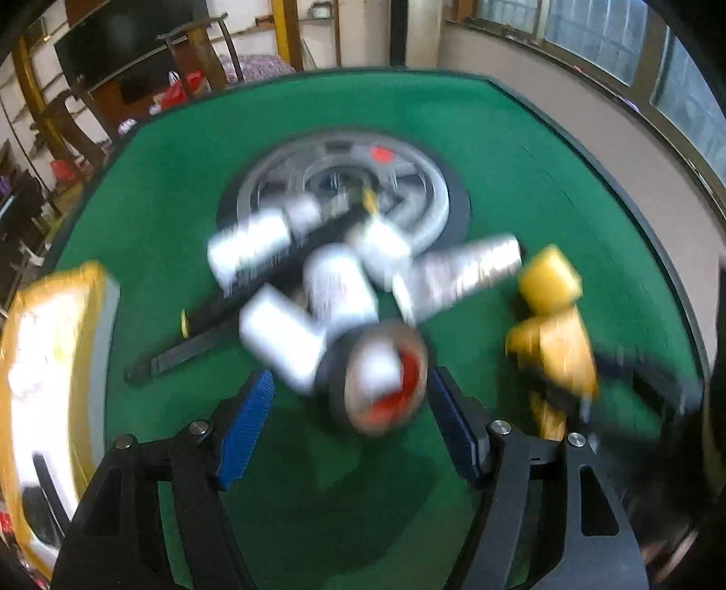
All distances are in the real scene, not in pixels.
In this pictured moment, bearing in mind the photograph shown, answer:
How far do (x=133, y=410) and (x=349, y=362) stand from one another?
15.0 cm

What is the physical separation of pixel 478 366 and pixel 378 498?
0.292 feet

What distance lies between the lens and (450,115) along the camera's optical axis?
29.7 cm

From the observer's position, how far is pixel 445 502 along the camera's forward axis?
0.354 feet

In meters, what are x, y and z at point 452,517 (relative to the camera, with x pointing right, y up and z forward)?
(0.052, -0.110, 0.103)

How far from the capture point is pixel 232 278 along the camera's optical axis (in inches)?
5.94

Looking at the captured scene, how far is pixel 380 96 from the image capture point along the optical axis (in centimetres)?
32.7

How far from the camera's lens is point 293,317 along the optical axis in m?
0.129

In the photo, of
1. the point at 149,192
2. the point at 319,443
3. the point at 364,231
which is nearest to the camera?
the point at 319,443

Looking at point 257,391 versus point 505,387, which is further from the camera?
point 505,387

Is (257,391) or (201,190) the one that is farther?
(201,190)

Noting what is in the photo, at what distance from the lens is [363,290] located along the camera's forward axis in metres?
0.138

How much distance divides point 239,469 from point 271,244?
11.9 centimetres

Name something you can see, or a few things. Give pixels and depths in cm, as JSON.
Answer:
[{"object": "packet", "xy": [553, 350], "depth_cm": 11.5}, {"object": "tape roll", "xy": [381, 381], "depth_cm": 11.5}]

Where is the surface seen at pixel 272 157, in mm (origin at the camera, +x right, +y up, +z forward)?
(-77, 142, 246)

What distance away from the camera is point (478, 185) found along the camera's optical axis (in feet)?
0.721

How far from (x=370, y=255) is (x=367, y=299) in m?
0.034

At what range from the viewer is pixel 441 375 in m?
0.100
